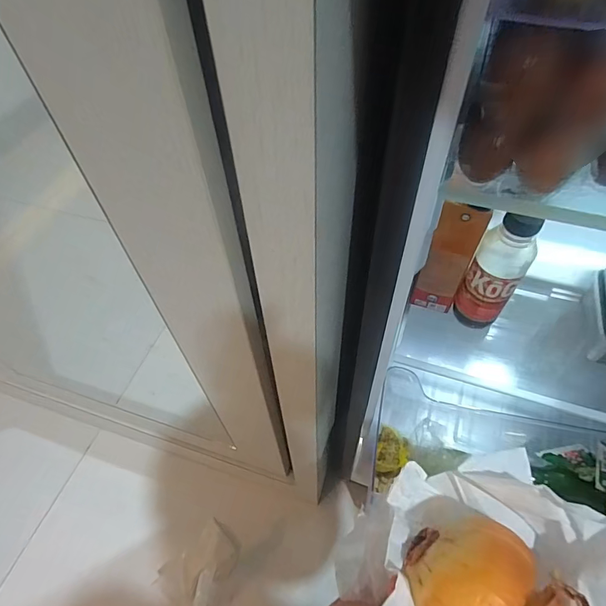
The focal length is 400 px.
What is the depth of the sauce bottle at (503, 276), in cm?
52.6
